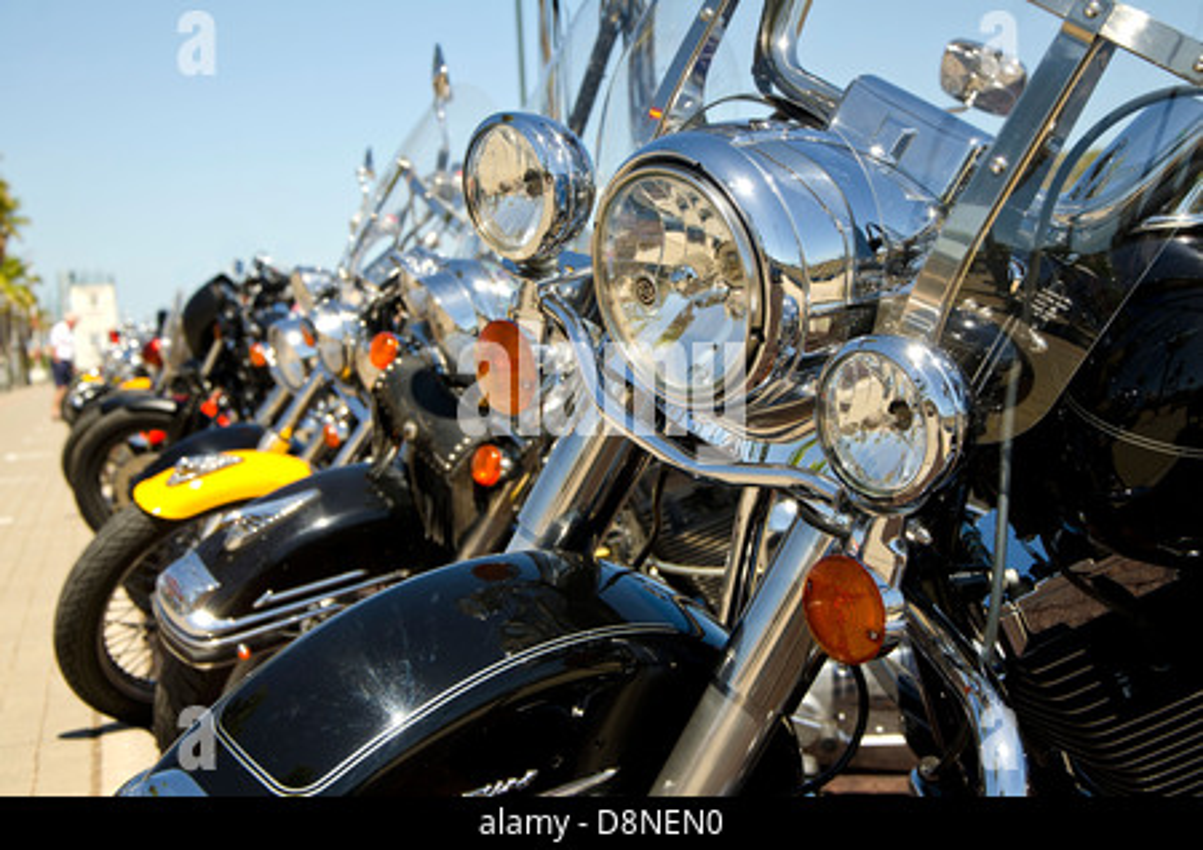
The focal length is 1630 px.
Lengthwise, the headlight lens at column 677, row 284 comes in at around eighteen centimetres.
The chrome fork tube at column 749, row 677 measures six centimetres across.
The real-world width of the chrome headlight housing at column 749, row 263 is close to twenty-two centimetres.
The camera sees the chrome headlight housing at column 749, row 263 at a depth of one hundred fifteen centimetres.
